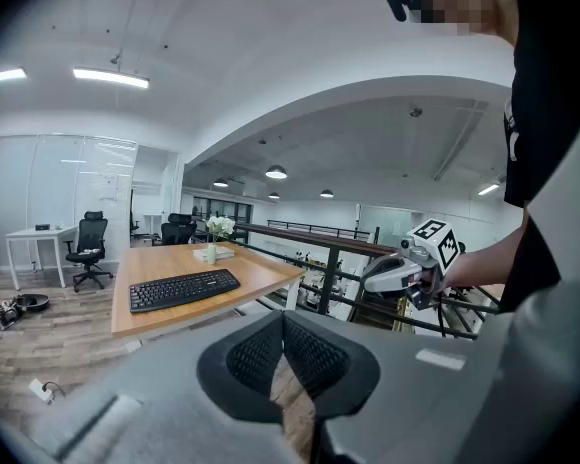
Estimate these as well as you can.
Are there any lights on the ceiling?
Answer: Yes, there are.
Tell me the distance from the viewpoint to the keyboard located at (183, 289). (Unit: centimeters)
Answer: 48
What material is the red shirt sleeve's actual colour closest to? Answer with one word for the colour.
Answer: Black
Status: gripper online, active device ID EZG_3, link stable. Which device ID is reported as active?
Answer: EZG_3
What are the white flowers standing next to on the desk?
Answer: The white flowers are next to a small stack of what look like books.
